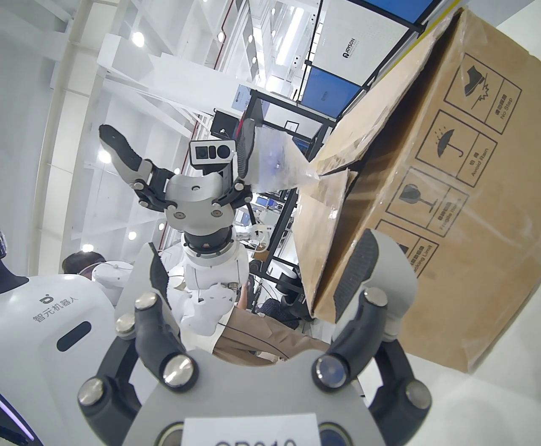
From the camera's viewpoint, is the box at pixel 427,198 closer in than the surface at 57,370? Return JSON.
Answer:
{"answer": true}
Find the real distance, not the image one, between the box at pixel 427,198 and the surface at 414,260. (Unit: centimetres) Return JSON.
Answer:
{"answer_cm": 4.6}
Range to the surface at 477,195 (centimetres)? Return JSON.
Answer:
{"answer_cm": 13.2}
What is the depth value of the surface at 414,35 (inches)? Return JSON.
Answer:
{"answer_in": 80.6}
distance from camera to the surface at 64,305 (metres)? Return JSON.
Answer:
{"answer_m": 0.357}
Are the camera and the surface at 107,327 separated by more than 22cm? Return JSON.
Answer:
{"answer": true}
